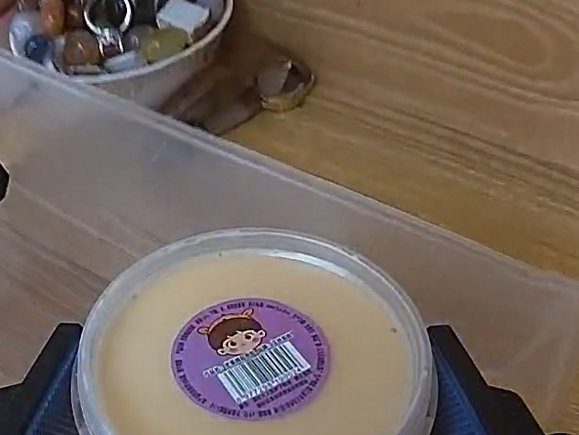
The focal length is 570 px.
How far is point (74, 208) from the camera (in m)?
0.252
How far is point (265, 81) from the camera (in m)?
0.291
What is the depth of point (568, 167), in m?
0.260
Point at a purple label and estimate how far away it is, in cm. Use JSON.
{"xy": [247, 360], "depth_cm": 10.1}
